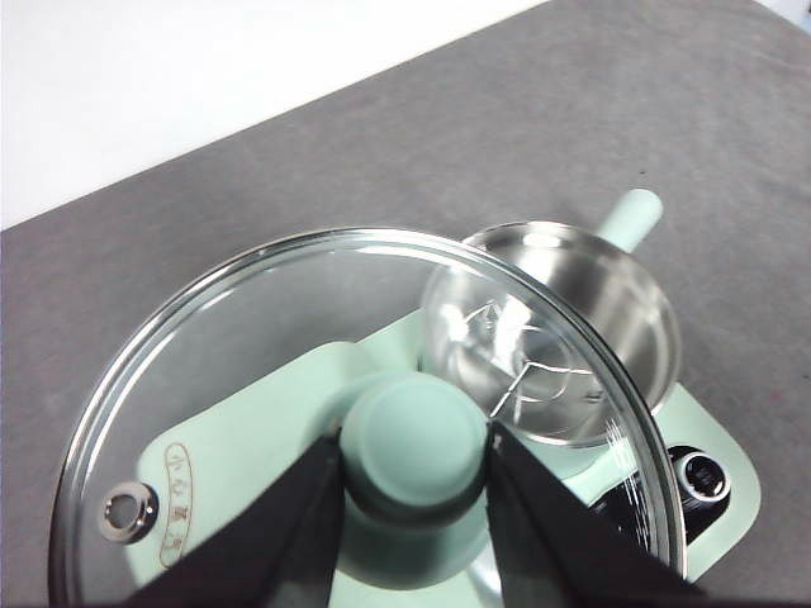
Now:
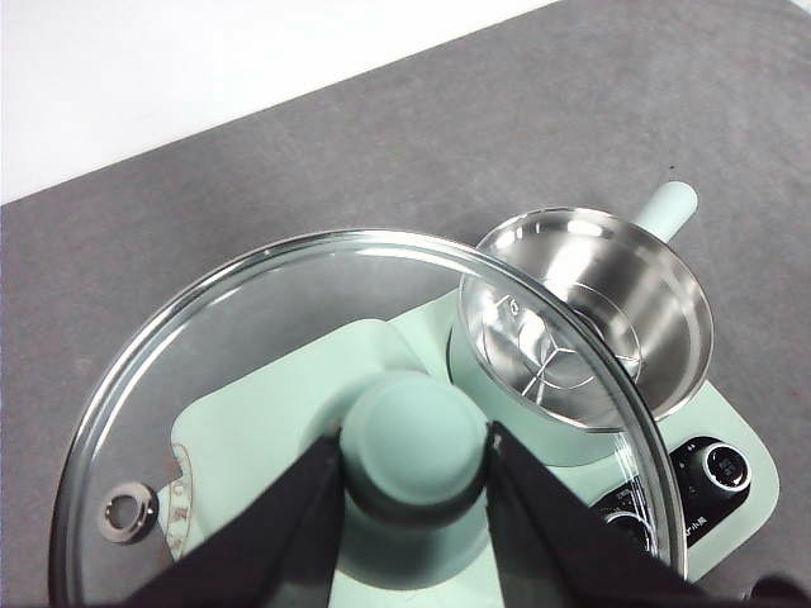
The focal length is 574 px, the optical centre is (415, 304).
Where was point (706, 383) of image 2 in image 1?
[679, 391]
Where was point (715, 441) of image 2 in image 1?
[692, 450]
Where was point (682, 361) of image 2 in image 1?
[650, 371]
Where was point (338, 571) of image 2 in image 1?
moved
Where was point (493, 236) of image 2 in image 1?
hidden
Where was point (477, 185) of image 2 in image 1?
[447, 200]
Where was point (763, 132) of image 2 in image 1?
[732, 132]
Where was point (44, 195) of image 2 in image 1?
[12, 233]
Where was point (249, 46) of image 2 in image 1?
[210, 73]
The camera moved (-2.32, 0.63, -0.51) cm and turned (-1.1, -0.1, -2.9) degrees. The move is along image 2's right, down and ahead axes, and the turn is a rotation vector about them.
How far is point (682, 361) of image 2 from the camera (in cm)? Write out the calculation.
In image 1: (650, 371)
Lens distortion: small
Without the rotation = (650, 371) rotated by (1.1, 0.1, 2.9) degrees = (647, 372)
Disparity in x = 647 - 682 = -35 px
Pixels from centre = 647 - 415 = 232 px
Depth = (focal length * move right - pixels from centre * move ahead) / disparity = (574 * (-2.32) - 232 * (-0.51)) / (-35) = (-1331.68 - (-118.32)) / (-35) = -1213.36 / (-35) = 34.7 cm
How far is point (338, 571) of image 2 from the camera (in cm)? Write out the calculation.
In image 1: it moved, so can't triangulate
Depth by eye: about 12.3 cm
